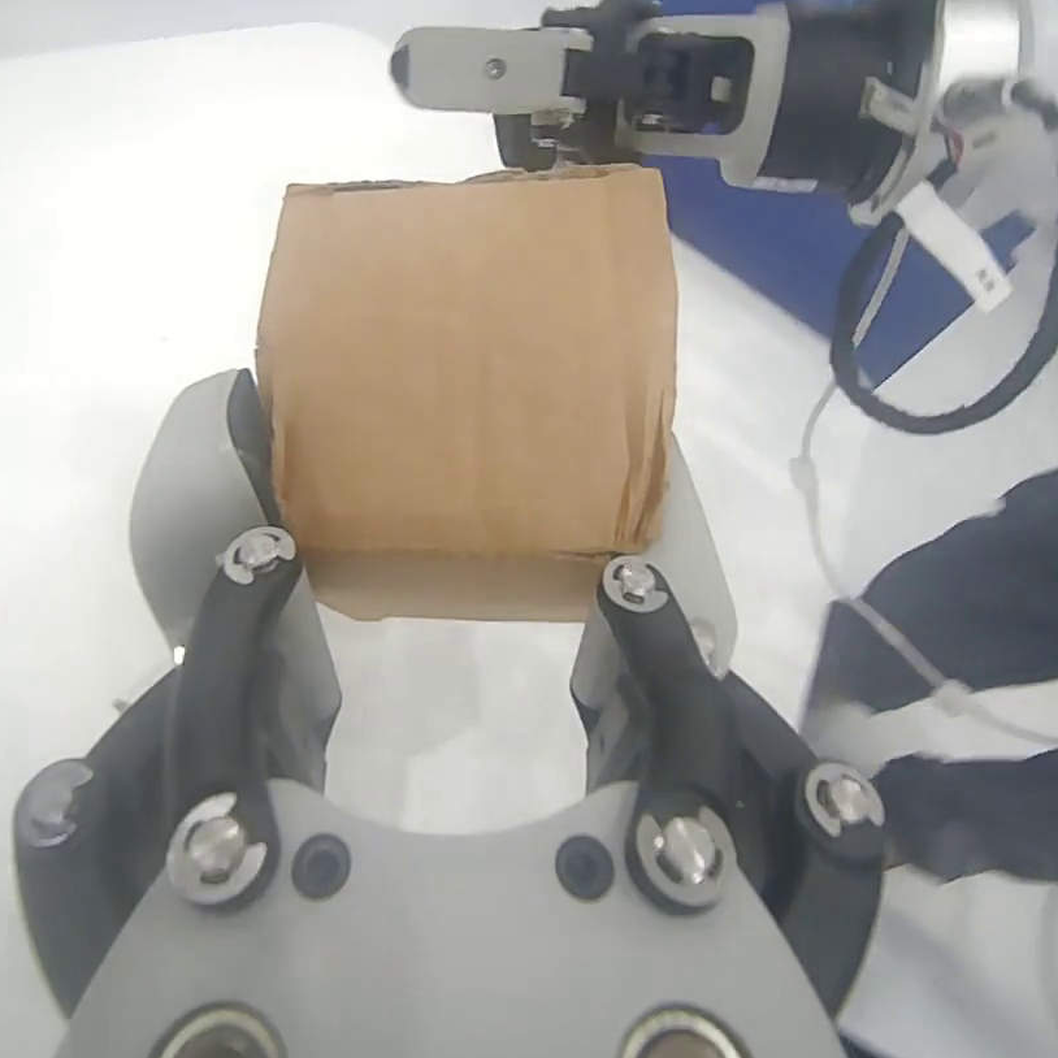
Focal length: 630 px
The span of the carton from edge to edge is 3.1 in.
